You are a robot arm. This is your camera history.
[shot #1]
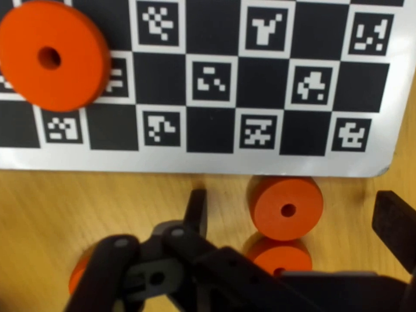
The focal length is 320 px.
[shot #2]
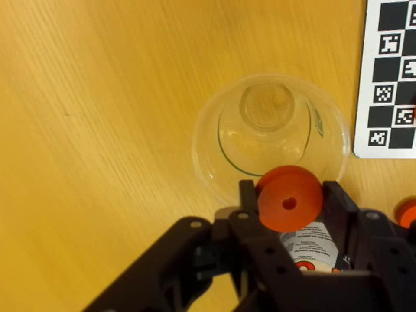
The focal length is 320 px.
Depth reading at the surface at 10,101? Approximately 32.9 cm
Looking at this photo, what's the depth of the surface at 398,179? Approximately 29.7 cm
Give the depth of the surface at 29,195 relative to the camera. Approximately 37.4 cm
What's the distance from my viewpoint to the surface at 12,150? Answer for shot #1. Approximately 13.9 cm
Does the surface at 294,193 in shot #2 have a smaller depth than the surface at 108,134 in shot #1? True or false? False
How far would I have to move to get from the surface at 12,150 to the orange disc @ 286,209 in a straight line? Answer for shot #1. Approximately 12.6 cm
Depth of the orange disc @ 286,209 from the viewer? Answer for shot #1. Approximately 15.8 cm
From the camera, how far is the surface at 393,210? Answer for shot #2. Approximately 31.1 cm
